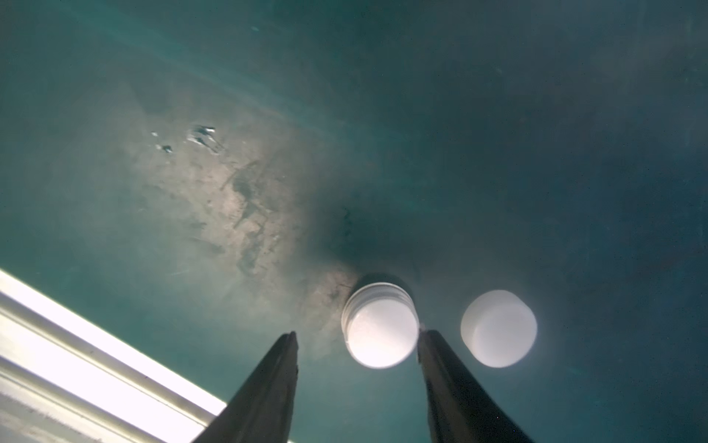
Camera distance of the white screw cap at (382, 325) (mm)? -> It's 122 millimetres away.
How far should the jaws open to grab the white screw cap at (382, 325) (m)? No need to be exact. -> Just about 0.04 metres.
